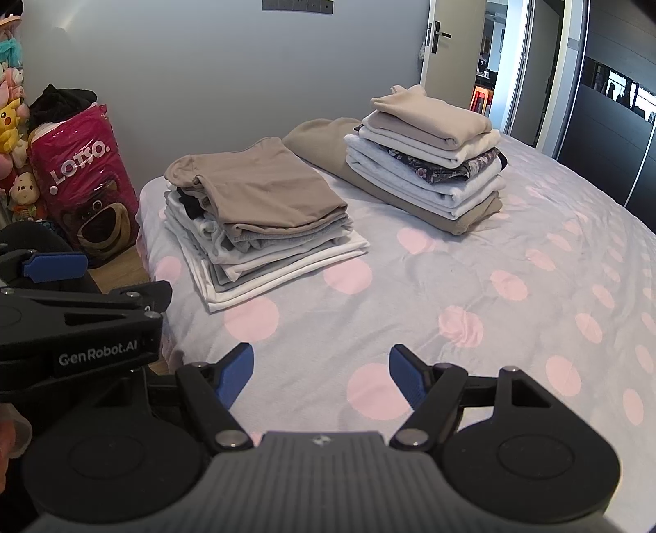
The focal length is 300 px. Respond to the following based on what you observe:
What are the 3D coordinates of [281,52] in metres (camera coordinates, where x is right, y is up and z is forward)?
(-0.212, 1.203, 1.311)

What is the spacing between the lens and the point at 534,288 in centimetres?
45.2

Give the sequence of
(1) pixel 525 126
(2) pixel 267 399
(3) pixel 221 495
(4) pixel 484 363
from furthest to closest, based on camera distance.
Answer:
(1) pixel 525 126 → (4) pixel 484 363 → (2) pixel 267 399 → (3) pixel 221 495

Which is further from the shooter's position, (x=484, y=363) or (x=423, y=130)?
(x=423, y=130)

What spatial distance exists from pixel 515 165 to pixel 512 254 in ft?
2.077

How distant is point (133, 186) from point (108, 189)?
0.321 metres

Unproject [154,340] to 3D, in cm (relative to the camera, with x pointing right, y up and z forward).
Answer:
(-5.5, -2.1, 9.0)

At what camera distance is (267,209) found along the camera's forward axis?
1.084 ft

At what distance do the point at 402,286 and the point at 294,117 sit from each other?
5.227ft

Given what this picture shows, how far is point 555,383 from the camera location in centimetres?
32.2

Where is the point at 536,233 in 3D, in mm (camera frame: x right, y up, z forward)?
(500, 101, 582)

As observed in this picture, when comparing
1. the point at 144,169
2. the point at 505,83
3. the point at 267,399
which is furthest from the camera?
the point at 505,83

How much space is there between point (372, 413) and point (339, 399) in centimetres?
3.2

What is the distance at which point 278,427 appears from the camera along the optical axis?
0.238 meters

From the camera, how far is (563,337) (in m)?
0.378

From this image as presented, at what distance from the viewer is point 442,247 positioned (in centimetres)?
51.0

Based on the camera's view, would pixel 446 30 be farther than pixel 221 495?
Yes

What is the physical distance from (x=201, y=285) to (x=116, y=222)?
1.052 m

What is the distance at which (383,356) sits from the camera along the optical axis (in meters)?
0.294

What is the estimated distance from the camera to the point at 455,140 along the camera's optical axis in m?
0.412

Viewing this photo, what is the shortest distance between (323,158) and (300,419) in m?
0.587

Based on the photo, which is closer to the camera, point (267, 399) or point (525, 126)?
point (267, 399)

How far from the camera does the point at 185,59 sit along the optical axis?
3.553ft
